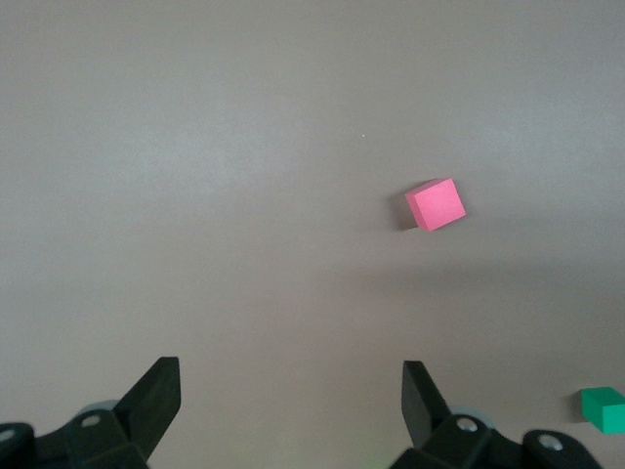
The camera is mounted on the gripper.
Find the real distance, not the image one, between the pink cube at (435, 202) and the green cube at (602, 403). I need it in centimeters. Reply in plain English.
43.9cm
Hey, how wide's the pink cube at (435, 202), in centimeters? Reply in plain English.
About 6.9cm across.
Depth of the green cube at (602, 403) from the viewer, in centimeters? Reply in plain English.
About 61.3cm.
